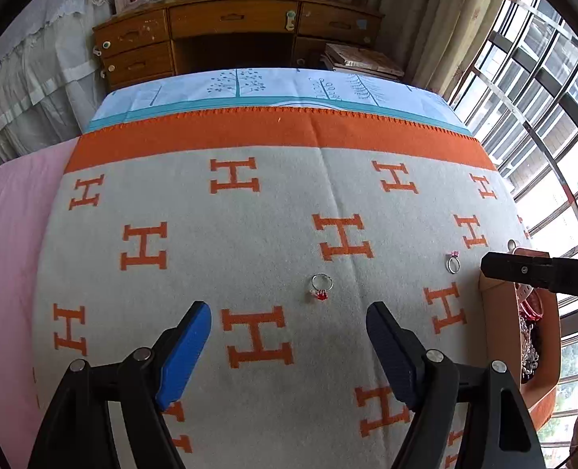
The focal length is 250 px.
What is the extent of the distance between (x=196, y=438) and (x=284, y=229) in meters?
0.186

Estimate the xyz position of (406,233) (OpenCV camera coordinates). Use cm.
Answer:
(11.5, -0.1, 22.2)

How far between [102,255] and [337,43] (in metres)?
1.059

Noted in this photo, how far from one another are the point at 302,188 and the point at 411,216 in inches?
4.58

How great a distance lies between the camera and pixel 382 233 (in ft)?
0.716

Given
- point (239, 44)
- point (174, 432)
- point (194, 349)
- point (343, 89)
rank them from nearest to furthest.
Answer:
point (194, 349), point (174, 432), point (343, 89), point (239, 44)

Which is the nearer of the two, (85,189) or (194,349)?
(194,349)

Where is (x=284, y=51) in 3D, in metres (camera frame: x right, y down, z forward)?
(-0.016, -0.780, 0.835)

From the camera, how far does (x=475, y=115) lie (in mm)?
633

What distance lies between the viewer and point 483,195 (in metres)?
0.271

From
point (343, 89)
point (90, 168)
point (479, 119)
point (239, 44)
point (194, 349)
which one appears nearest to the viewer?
point (194, 349)

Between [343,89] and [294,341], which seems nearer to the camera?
[294,341]

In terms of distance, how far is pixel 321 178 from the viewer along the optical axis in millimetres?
239

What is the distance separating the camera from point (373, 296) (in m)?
0.189

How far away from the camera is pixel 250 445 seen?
0.127 metres

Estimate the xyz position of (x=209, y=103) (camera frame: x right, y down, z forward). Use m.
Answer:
(-0.106, -0.177, 0.283)

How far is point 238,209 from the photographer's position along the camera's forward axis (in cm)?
21.2

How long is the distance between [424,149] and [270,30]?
0.841 metres

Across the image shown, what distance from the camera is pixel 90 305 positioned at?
0.508 feet

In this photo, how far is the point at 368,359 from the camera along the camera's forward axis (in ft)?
0.543

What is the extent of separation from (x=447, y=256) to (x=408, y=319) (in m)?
0.086

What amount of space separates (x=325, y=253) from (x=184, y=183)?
0.483ft

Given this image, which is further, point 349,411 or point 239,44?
point 239,44
